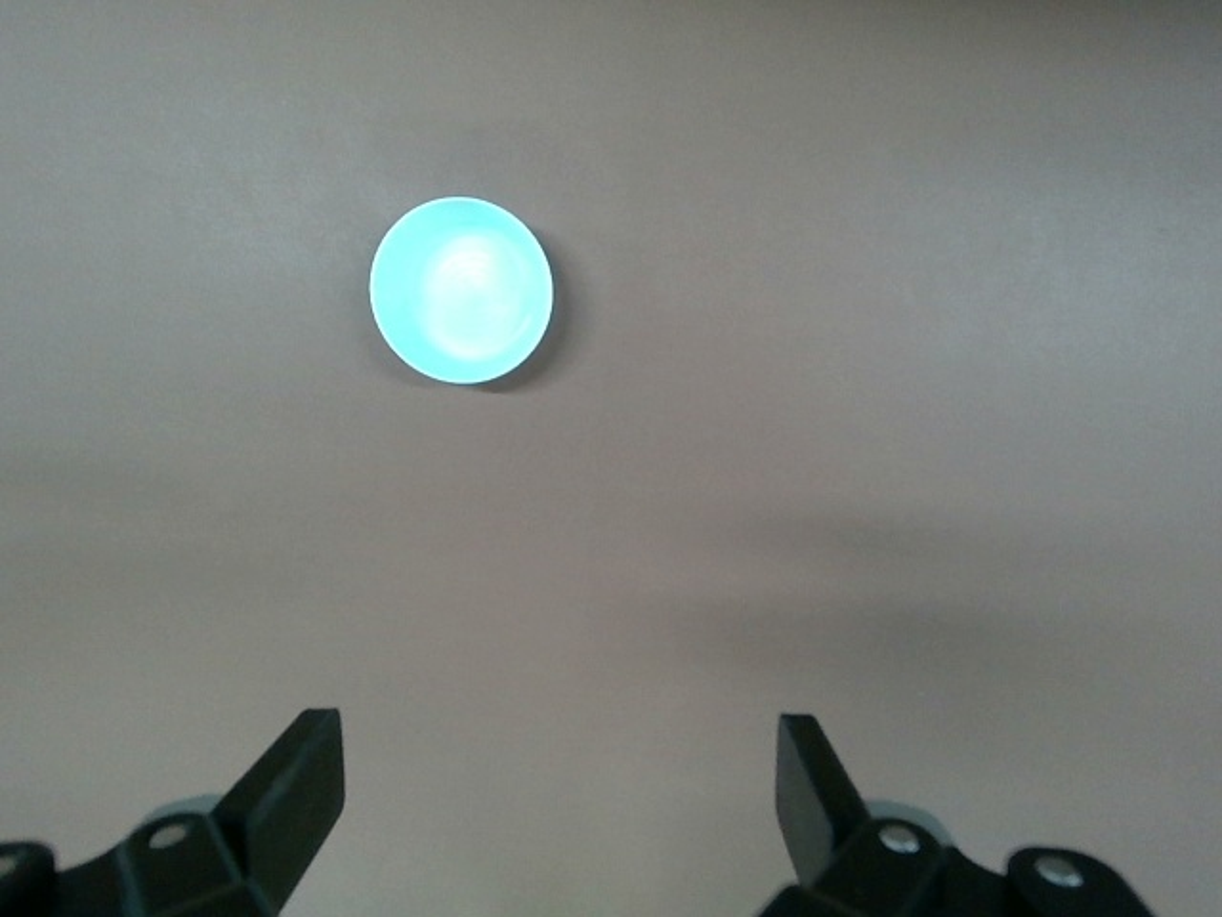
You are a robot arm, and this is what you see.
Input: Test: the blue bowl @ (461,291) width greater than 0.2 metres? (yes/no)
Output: No.
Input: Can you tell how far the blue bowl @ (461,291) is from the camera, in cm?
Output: 52.1 centimetres.
